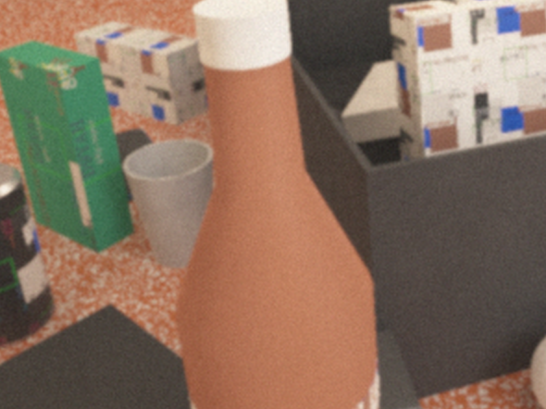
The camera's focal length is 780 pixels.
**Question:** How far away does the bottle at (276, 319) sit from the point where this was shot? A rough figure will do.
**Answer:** about 273 millimetres

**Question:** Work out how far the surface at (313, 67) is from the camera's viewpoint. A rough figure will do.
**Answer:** about 1020 millimetres

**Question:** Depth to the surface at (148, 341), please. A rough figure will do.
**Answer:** about 542 millimetres

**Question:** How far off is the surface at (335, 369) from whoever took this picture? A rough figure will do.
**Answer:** about 285 millimetres

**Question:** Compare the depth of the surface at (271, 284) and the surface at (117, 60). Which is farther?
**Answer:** the surface at (117, 60)

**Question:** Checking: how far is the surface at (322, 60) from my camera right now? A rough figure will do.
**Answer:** about 1018 millimetres

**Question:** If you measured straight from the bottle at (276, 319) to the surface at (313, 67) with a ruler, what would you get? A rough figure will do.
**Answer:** about 781 millimetres

